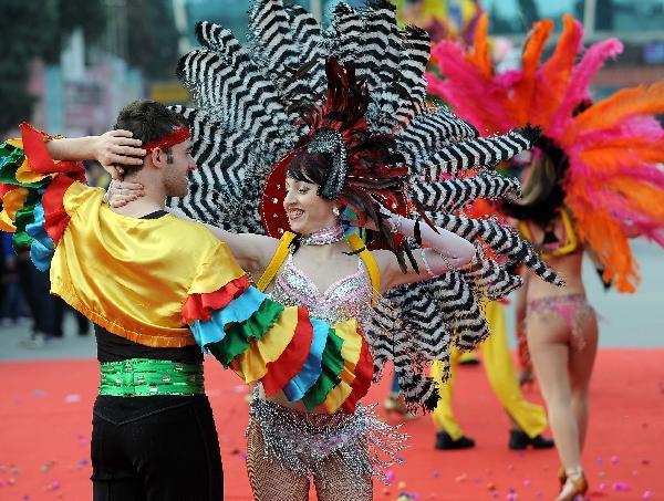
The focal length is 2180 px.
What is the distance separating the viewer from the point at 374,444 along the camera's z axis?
7.06 m

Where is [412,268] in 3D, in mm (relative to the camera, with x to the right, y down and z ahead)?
(252, 56, 6829)

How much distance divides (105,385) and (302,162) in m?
1.07

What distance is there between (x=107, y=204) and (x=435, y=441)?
6.86 metres

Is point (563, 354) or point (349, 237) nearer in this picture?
point (349, 237)

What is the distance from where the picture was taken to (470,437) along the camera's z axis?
1299cm

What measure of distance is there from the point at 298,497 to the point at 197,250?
1.41 meters

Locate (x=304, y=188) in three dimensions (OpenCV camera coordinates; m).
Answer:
(-0.08, -0.19, 6.61)

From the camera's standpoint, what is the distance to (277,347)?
18.6ft

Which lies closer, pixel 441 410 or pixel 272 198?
pixel 272 198

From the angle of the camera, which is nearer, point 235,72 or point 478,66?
point 235,72

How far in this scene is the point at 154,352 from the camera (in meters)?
5.79

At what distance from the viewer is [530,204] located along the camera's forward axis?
10.5m

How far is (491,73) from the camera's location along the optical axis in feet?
32.5

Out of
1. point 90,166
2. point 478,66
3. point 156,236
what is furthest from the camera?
point 90,166

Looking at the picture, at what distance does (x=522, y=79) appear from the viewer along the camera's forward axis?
999 cm

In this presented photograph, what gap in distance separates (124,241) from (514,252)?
1958 mm

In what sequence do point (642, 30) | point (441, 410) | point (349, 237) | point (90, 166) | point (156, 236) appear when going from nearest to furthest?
point (156, 236) → point (349, 237) → point (441, 410) → point (90, 166) → point (642, 30)

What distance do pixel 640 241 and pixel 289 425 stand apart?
39737mm

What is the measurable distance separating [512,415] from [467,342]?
16.4 feet

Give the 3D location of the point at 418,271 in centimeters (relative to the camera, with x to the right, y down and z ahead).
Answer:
(27, 7, 680)

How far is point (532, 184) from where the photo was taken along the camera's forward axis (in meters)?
10.6

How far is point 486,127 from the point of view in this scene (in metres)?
9.54
